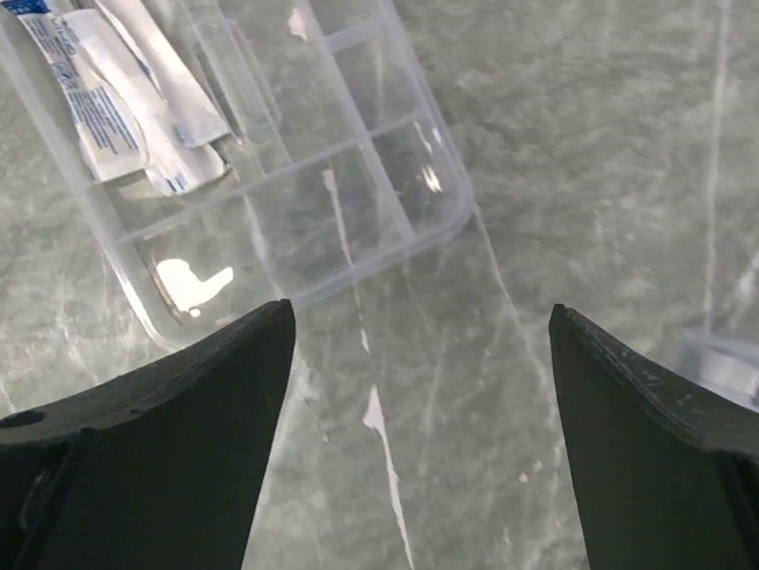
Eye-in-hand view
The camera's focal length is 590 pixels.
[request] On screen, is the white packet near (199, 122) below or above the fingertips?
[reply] The white packet near (199, 122) appears above the fingertips in the image.
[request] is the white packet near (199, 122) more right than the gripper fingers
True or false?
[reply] False.
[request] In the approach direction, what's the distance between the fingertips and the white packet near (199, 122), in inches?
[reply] Looks like 4.9 inches.
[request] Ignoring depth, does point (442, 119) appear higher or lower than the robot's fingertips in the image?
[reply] Point (442, 119) is higher in the image.
